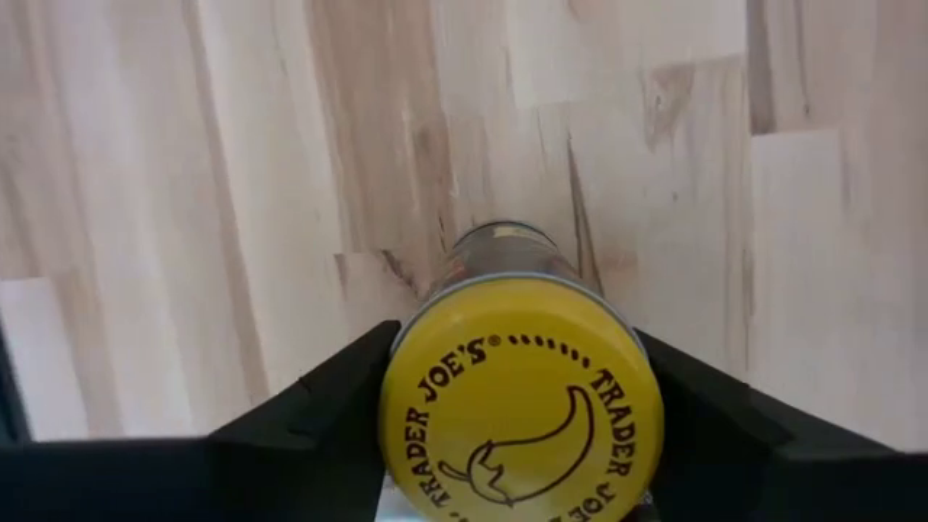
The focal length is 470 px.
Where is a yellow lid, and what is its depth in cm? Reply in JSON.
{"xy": [524, 408], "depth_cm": 7.5}
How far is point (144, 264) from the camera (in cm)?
22.8
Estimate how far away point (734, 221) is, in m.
0.19
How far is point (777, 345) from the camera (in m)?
0.20
